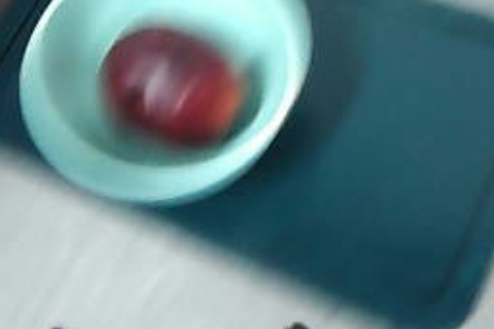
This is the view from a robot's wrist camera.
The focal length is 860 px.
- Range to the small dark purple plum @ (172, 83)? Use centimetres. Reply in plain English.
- In camera coordinates, the small dark purple plum @ (172, 83) has a depth of 37 cm.
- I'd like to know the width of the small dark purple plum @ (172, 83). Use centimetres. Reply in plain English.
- To fit around the small dark purple plum @ (172, 83), the fingers should spread 6 cm.
